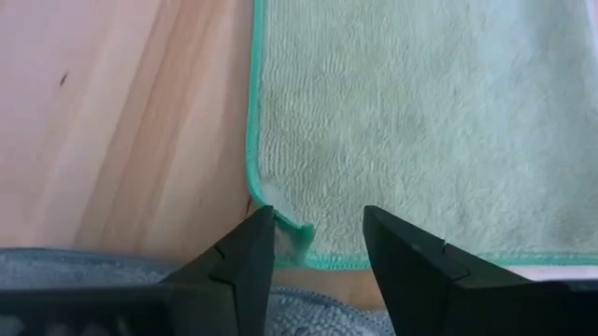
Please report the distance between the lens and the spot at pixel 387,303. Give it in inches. about 3.5 in
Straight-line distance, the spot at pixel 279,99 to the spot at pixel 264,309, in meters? about 0.094 m
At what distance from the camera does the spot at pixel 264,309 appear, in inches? about 3.5 in
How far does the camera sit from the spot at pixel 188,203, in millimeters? about 127 mm
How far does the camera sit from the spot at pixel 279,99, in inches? about 5.7 in
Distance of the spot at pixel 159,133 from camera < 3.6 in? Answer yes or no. no
